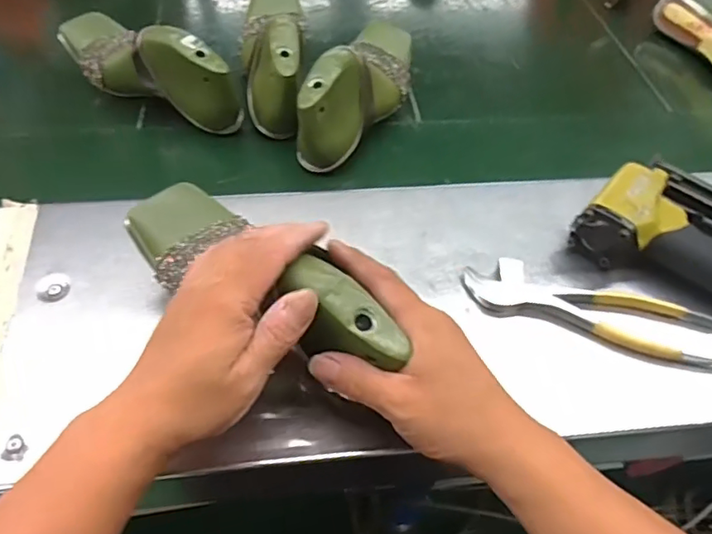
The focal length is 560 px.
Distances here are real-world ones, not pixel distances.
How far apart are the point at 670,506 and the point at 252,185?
973mm

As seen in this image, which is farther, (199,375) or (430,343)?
(430,343)

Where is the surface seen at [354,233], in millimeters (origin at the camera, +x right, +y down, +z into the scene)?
(-1, -28, 485)

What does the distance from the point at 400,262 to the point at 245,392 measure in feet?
0.684

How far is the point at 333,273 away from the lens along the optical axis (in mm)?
339

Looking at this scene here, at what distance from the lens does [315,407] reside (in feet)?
1.293

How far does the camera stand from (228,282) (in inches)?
12.34

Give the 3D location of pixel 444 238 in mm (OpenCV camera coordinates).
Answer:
(75, -24, 485)

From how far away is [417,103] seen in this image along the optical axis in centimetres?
68.3

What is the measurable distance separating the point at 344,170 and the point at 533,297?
0.860 feet

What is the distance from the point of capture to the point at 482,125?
0.681m

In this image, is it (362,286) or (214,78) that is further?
(214,78)

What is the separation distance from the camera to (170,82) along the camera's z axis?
1.875 feet

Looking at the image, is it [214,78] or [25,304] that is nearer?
[25,304]

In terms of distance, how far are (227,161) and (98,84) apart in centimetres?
16.1

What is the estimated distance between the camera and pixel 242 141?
63.6 cm

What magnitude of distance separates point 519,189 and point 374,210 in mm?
145

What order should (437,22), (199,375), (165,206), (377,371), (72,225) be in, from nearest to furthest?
(199,375) < (377,371) < (165,206) < (72,225) < (437,22)

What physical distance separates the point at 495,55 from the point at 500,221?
352mm

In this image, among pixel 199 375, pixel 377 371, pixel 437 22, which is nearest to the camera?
pixel 199 375

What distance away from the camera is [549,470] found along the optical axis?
0.978 ft

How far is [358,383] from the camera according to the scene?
0.324 meters

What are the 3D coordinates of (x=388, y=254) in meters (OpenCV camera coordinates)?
(0.027, -0.010, 0.475)
